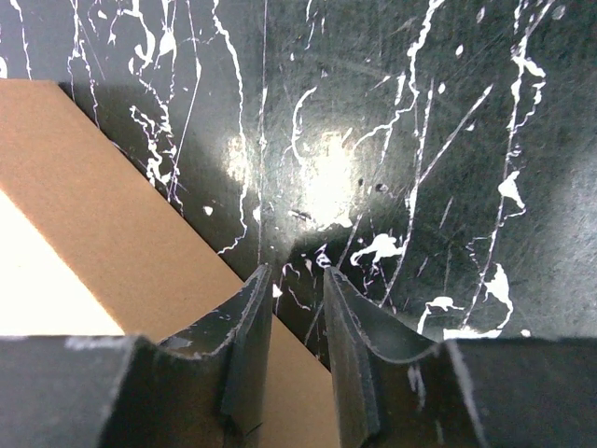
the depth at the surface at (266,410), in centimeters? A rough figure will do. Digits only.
14

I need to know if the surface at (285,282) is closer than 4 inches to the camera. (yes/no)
no

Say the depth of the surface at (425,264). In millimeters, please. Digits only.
134

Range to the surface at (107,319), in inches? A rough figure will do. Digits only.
5

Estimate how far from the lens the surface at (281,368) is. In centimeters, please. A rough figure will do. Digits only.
15

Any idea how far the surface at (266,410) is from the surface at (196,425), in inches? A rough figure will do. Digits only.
3

